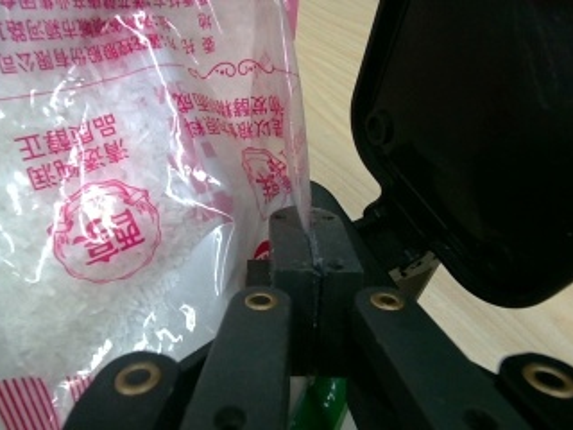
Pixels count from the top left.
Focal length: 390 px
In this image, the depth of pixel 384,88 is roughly 10.5 centimeters.
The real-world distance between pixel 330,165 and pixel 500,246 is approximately 16.7 centimeters.
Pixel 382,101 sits 10.7 centimeters from the camera.
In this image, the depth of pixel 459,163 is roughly 9.0 centimeters.
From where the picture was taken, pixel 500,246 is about 8.6 centimeters away.
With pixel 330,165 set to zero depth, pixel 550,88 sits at -18.0 centimeters.
